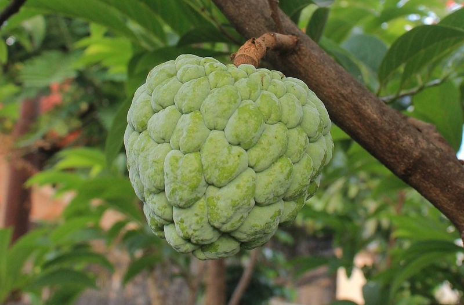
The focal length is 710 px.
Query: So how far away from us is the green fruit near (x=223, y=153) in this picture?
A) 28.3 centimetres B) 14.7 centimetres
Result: A
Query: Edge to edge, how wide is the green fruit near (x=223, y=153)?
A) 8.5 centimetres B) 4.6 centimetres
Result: A
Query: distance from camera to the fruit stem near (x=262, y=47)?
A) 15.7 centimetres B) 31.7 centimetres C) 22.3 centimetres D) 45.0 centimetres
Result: B
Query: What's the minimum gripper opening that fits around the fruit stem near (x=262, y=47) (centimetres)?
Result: 0.9 centimetres
